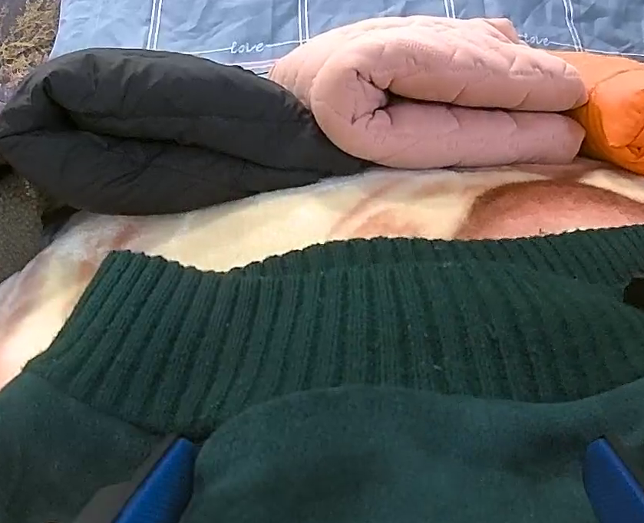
(1) I need to know which is nearer the camera, the spot at (x=1, y=335) or the spot at (x=81, y=333).
Solution: The spot at (x=81, y=333).
(2) Tell me the distance between the spot at (x=609, y=110) and the spot at (x=188, y=184).
Solution: Approx. 31.4 cm.
(3) I'd like the distance from the camera to the spot at (x=203, y=475).
Solution: Approx. 10.5 cm.
(4) Give me the depth of the spot at (x=229, y=169).
Solution: Approx. 29.7 cm.
(5) Based on this photo, what's the distance between the spot at (x=203, y=475) and the spot at (x=395, y=7)?
Solution: Approx. 100.2 cm.
(6) Is the spot at (x=609, y=110) less than 15 cm out from the lens? Answer yes or no.
Solution: No.
(7) How far away does the spot at (x=395, y=7) sit from the point where this was shot?
Solution: Approx. 89.2 cm.
(8) How much distance lies between the spot at (x=229, y=169) and the spot at (x=81, y=333), point to point?
Solution: Approx. 18.3 cm.
